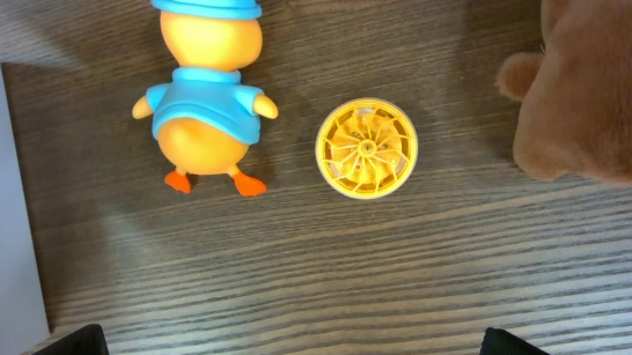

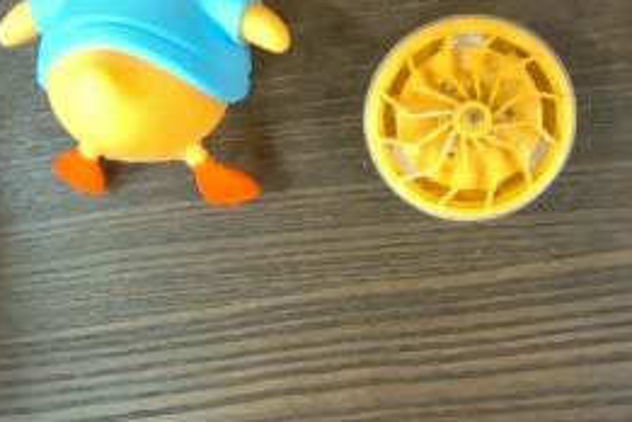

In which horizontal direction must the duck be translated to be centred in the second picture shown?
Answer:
Right
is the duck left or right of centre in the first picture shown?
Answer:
Left
